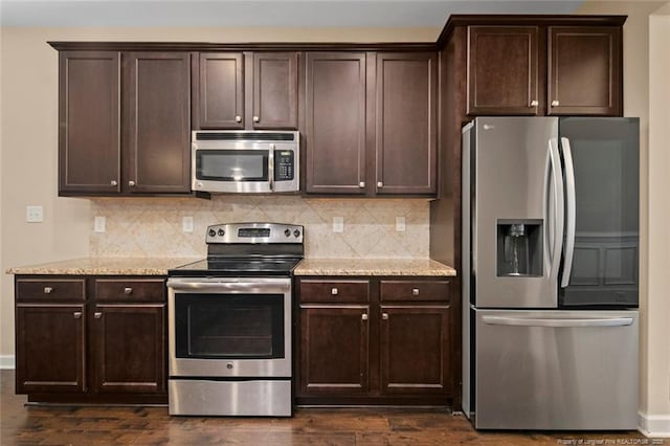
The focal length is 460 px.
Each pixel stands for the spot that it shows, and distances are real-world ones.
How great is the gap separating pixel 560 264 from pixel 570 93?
3.37 ft

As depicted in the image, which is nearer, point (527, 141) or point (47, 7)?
point (527, 141)

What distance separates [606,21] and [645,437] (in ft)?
7.81

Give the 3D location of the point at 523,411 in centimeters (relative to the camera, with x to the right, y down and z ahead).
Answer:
(105, 105, 257)

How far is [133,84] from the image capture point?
315cm

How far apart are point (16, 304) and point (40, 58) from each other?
1939 mm

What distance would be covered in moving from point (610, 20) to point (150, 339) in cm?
335

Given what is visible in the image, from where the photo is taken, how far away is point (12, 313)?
3598 mm

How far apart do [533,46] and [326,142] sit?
140 centimetres

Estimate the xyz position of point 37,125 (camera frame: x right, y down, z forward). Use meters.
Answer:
(-2.30, -0.76, 3.55)

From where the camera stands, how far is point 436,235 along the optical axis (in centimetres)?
331

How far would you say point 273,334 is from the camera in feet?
9.15

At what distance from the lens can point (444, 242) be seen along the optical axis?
3.05m

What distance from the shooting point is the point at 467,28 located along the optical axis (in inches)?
108

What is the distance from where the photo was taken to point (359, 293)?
112 inches

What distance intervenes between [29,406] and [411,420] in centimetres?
240

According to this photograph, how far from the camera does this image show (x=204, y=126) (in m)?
3.17

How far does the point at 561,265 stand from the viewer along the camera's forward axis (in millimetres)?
2506

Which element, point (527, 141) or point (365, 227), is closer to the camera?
point (527, 141)

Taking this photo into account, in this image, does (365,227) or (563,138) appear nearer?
(563,138)

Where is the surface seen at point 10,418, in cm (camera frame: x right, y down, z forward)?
(-195, 118, 277)
